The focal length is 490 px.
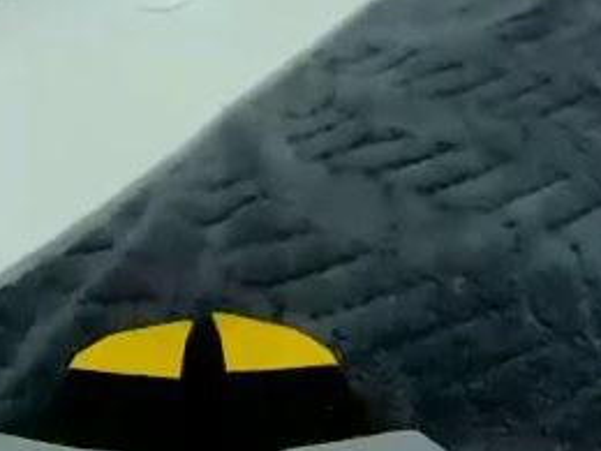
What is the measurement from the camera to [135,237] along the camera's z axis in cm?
15.5

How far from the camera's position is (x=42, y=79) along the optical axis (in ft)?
1.028

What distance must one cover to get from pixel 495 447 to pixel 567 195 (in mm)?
73

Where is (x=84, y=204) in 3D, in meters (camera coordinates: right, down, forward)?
(-0.093, -0.007, 0.200)

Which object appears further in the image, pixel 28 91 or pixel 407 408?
pixel 28 91

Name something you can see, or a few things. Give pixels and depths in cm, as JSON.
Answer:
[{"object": "white table", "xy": [21, 105], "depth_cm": 29.3}]

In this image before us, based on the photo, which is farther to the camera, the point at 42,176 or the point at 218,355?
the point at 42,176

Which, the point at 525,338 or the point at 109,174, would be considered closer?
the point at 525,338

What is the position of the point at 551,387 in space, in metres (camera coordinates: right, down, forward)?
(0.060, 0.041, 0.101)

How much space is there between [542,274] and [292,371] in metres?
0.067

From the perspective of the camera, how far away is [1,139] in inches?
10.38

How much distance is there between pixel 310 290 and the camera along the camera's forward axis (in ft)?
0.442

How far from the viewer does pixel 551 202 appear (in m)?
0.131

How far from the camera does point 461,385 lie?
0.109 m

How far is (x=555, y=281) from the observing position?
4.53 inches

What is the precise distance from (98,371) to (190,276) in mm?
50

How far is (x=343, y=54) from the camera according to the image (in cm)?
20.3

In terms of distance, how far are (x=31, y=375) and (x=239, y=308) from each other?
6.4cm
